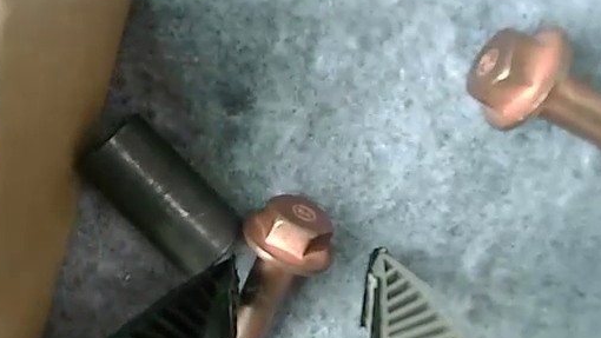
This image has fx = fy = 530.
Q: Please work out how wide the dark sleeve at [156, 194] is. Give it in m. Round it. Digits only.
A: 0.02
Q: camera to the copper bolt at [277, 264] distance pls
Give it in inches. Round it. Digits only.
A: 5
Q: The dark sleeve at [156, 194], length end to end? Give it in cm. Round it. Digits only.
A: 3
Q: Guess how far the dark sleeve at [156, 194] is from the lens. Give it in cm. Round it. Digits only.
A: 11
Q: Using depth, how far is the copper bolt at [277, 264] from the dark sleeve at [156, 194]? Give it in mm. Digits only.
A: 30
